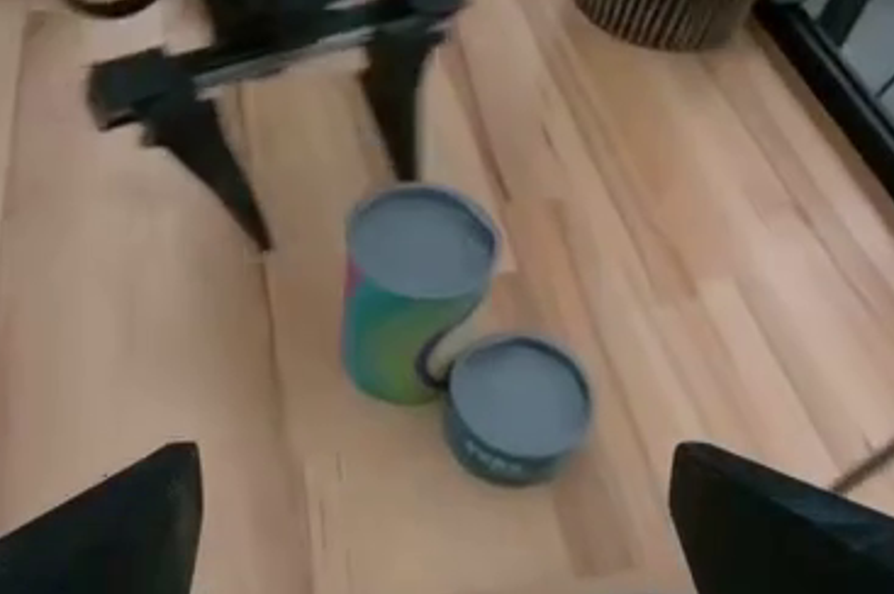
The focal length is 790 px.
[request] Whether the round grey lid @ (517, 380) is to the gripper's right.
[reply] Yes
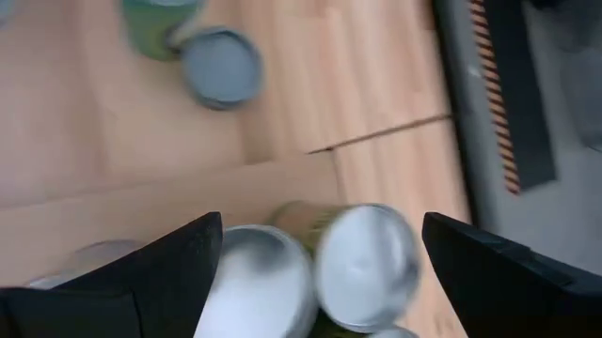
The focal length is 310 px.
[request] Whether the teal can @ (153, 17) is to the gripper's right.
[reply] No
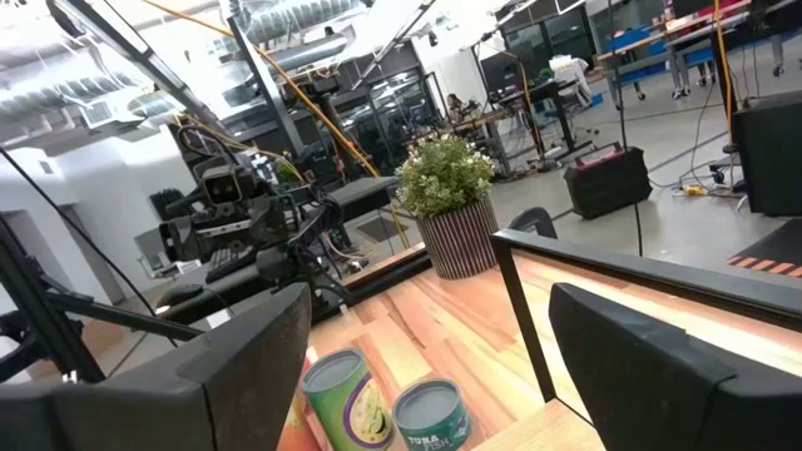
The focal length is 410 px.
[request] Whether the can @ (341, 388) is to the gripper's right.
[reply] No
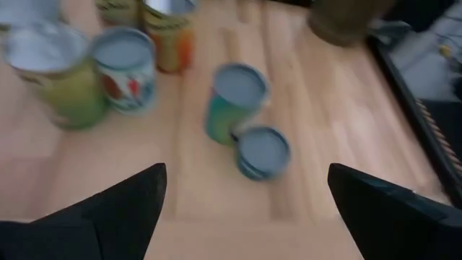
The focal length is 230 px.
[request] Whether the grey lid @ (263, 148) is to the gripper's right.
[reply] Yes
